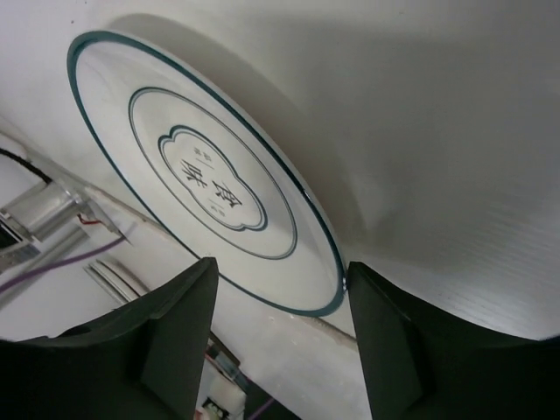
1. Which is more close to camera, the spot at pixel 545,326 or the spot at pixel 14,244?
Between the spot at pixel 14,244 and the spot at pixel 545,326, the nearer to the camera turns out to be the spot at pixel 545,326.
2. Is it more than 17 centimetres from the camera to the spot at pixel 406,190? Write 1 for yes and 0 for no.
0
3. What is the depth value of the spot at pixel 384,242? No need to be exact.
In this image, the depth of the spot at pixel 384,242 is roughly 15 centimetres.
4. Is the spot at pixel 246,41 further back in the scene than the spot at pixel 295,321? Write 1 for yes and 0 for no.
0
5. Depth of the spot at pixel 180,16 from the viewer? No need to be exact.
The spot at pixel 180,16 sits 12 centimetres from the camera.
